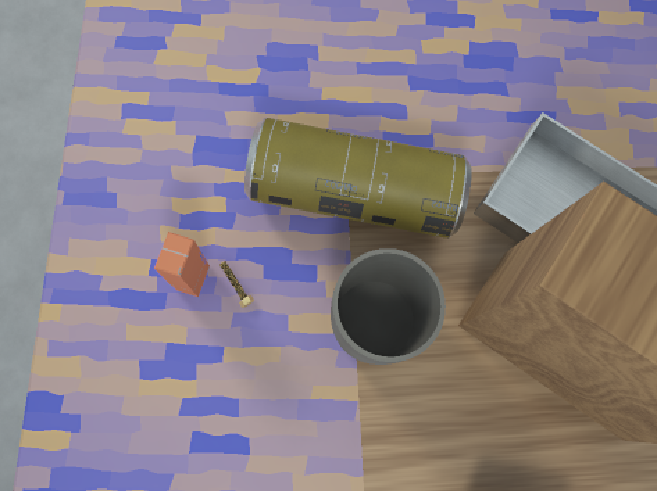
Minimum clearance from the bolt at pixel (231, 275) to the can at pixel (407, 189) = 4 centimetres
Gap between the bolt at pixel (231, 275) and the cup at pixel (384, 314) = 5 centimetres
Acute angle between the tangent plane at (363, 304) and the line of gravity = 90°
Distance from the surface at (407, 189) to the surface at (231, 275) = 12 centimetres
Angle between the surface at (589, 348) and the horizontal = 90°
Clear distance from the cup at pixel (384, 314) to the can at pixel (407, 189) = 3 centimetres
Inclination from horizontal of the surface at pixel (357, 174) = 14°
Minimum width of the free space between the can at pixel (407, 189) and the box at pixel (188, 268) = 5 centimetres
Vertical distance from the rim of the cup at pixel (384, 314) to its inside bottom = 7 centimetres
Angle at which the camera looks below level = 77°
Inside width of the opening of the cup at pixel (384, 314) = 6 centimetres
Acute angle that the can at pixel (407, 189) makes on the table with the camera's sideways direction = 11°
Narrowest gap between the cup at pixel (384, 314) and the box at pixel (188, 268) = 8 centimetres
